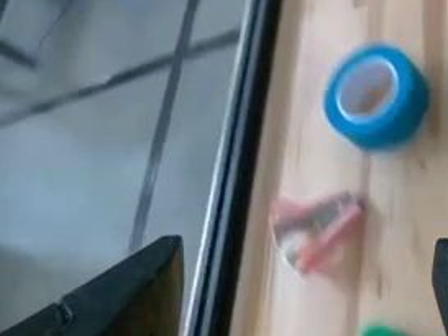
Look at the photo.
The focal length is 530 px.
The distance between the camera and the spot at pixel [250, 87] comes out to 0.41 metres.
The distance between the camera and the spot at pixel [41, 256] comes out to 2.35 metres.
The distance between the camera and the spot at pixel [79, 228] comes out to 2.22 metres.
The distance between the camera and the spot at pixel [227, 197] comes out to 0.38 metres.
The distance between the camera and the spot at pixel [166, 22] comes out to 2.38 metres.
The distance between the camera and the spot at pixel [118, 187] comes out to 2.14 metres.
